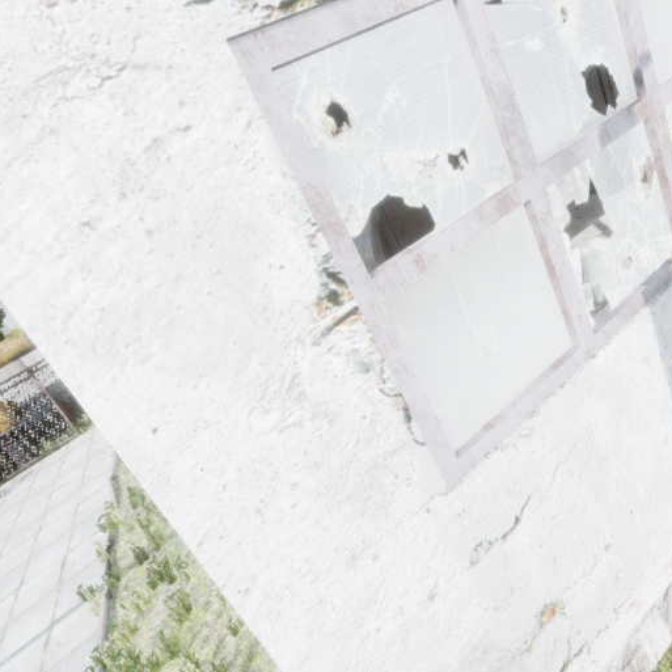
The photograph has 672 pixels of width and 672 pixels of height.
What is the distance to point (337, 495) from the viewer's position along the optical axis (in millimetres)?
2125

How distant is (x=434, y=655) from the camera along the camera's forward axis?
2575mm

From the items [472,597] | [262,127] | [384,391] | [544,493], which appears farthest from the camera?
[544,493]

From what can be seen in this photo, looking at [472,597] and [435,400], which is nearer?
[472,597]

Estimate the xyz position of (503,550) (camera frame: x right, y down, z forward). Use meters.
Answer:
(1.01, 1.29, 2.73)

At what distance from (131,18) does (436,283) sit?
966cm

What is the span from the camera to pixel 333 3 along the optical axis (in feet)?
5.86

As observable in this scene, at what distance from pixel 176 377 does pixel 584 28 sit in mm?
14578

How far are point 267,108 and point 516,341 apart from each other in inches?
298

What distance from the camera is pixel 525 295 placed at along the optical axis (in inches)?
378

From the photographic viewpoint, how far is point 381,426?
2.19 meters

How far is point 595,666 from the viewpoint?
3.34 m

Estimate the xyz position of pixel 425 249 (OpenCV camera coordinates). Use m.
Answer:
(0.46, -0.46, 2.20)

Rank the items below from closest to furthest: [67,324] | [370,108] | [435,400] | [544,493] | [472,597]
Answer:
[67,324] < [472,597] < [544,493] < [435,400] < [370,108]

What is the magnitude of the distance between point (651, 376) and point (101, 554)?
912 cm

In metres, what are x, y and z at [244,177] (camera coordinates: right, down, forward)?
(-0.39, -0.67, 1.69)

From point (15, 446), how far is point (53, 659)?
11.3 m

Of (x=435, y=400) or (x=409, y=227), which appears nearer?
(x=435, y=400)

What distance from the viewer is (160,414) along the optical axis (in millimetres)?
1685

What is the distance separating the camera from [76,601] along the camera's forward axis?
24.8 ft

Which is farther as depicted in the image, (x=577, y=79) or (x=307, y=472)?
(x=577, y=79)

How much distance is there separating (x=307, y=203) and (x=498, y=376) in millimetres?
6542

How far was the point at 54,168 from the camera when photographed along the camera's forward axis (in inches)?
54.7
